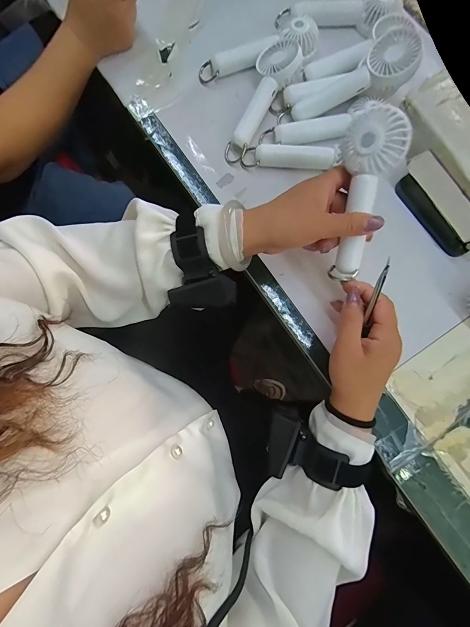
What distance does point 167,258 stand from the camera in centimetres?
30.5

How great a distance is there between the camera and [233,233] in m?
0.289

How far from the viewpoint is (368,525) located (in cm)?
28.0

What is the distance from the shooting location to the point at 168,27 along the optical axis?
428 mm

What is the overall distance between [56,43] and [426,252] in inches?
21.12

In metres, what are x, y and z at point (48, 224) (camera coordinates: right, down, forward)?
(-0.182, -0.087, 0.293)

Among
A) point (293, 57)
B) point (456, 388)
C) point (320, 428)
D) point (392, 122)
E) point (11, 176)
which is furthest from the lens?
point (11, 176)

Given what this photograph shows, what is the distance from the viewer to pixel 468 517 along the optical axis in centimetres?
31.2

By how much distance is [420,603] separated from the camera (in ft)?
1.774

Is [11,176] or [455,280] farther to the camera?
[11,176]

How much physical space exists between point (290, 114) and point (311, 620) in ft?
1.791

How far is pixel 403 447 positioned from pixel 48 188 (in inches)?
28.25

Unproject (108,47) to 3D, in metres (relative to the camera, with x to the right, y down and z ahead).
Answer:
(-0.174, -0.366, 0.413)

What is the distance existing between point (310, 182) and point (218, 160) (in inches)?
6.31

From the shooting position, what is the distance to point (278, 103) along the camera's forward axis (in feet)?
1.325

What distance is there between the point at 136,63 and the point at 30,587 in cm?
55.4

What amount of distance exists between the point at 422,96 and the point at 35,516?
50.6cm

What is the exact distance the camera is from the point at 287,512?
273 mm

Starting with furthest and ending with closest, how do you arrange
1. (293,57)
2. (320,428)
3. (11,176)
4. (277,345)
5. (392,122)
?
1. (277,345)
2. (11,176)
3. (293,57)
4. (320,428)
5. (392,122)

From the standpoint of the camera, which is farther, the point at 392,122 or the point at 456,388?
the point at 456,388

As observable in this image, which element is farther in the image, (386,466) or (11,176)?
(11,176)

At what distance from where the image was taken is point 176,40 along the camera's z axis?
1.405 feet

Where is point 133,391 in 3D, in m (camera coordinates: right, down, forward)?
(-0.079, 0.061, 0.235)
